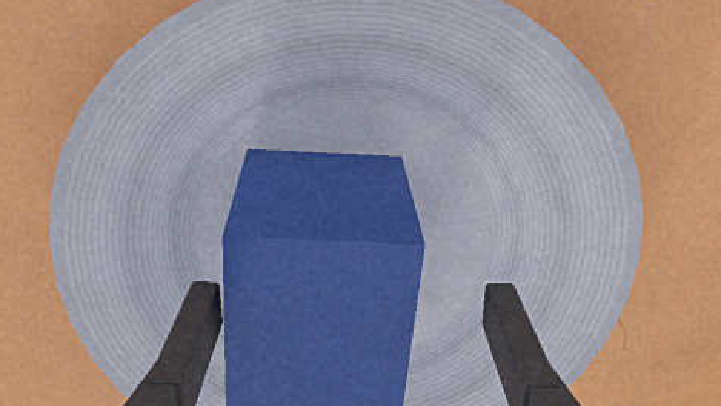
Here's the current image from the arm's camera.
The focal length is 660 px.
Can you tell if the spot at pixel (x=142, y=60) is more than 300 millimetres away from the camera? no
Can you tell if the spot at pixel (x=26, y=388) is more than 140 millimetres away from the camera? yes
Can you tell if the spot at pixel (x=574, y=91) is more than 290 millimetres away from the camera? no
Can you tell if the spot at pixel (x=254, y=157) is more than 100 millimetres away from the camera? yes
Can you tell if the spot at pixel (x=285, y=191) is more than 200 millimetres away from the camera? no
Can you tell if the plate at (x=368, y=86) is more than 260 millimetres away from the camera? no
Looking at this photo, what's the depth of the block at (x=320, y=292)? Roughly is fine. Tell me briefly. The depth of the block at (x=320, y=292) is 128 millimetres.
